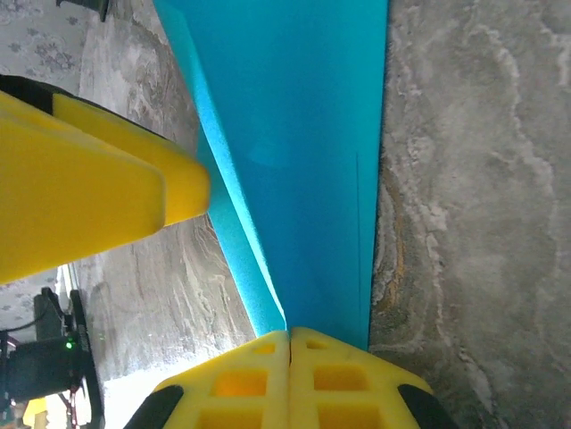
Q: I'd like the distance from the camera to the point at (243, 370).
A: 7.1 centimetres
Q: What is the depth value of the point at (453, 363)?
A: 7.0 centimetres
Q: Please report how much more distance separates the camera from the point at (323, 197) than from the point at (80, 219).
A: 2.4 centimetres
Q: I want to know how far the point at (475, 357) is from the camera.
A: 6.7 centimetres
